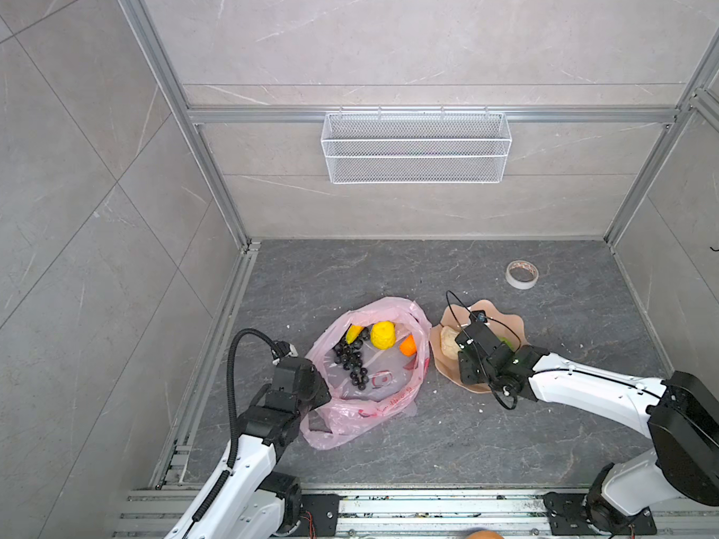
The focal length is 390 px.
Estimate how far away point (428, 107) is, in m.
0.919
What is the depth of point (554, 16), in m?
0.781
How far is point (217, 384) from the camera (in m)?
0.934
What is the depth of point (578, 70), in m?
0.870
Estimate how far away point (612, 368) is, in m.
0.959
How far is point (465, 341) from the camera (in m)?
0.688
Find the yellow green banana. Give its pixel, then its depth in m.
(353, 332), 0.905 m
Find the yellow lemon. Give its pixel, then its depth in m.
(383, 334), 0.950 m
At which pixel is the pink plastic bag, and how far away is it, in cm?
(395, 380), 93.0 cm
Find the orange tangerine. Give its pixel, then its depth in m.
(408, 347), 0.938 m
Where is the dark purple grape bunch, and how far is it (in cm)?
(349, 355), 93.7 cm
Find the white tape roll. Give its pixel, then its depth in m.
(511, 281), 1.109 m
